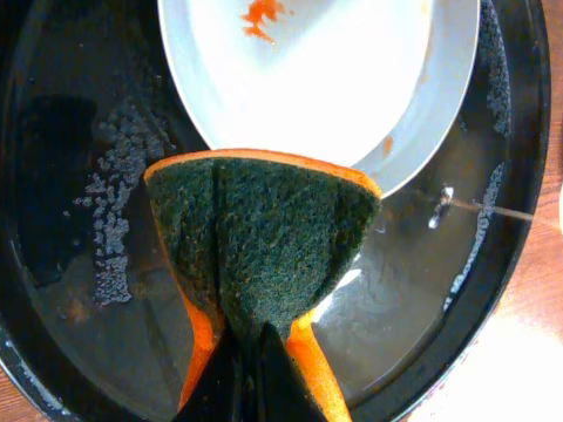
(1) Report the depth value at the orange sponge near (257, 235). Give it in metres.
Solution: The orange sponge near (257, 235) is at a depth of 0.082 m.
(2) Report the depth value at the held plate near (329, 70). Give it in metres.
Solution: The held plate near (329, 70) is at a depth of 0.207 m.
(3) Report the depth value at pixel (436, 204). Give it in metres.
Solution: Pixel (436, 204) is at a depth of 0.279 m.
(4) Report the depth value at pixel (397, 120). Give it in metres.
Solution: Pixel (397, 120) is at a depth of 0.232 m.
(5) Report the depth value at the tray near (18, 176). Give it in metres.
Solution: The tray near (18, 176) is at a depth of 0.145 m.
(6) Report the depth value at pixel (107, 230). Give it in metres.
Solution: Pixel (107, 230) is at a depth of 0.169 m.
